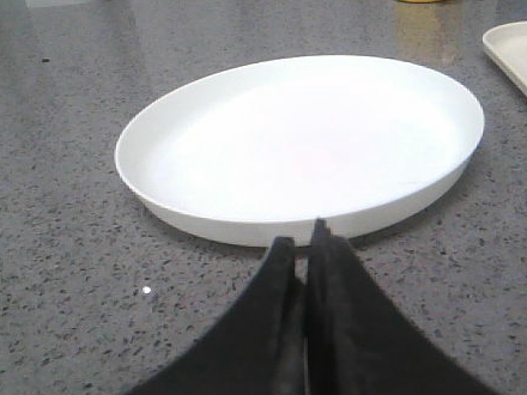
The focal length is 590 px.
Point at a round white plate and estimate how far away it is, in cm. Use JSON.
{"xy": [300, 143], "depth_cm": 32.2}
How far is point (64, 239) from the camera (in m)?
0.263
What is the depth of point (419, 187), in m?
0.233
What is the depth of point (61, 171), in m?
0.325
